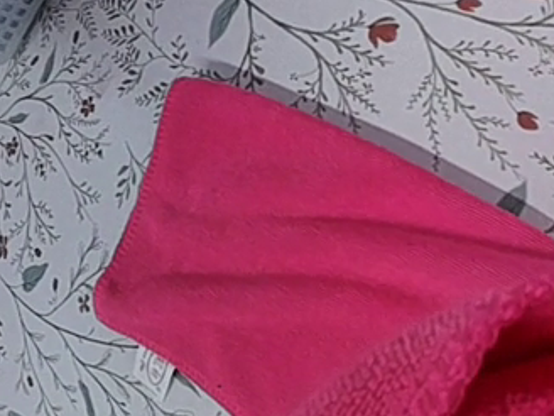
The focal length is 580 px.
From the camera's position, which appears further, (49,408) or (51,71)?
(51,71)

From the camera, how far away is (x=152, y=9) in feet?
1.131

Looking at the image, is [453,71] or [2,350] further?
[2,350]

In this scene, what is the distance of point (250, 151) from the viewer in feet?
0.900

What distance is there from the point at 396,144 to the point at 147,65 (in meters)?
0.170

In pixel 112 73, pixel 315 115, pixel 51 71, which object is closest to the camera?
pixel 315 115

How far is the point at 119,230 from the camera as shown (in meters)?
0.326

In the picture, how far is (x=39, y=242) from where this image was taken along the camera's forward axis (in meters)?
0.368

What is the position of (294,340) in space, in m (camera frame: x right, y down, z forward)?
(0.008, 0.058, 0.246)

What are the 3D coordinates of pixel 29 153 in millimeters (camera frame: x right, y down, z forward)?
(-179, -43, 392)

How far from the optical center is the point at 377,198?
236 mm

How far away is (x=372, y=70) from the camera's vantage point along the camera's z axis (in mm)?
257

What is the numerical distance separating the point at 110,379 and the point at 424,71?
23.6cm

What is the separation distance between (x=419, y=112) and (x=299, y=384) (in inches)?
5.07

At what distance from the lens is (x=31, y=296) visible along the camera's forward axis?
365mm

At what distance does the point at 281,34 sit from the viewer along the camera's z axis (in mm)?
288

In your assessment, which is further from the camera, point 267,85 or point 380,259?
point 267,85

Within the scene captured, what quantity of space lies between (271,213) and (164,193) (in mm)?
66

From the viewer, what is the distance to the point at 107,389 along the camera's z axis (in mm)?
313

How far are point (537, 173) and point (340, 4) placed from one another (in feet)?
0.417

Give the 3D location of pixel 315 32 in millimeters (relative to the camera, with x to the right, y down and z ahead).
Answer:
(18, -87, 277)

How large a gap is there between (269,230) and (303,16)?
4.37 inches

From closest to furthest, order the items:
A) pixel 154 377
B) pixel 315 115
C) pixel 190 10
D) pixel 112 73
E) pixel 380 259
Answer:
1. pixel 380 259
2. pixel 315 115
3. pixel 154 377
4. pixel 190 10
5. pixel 112 73
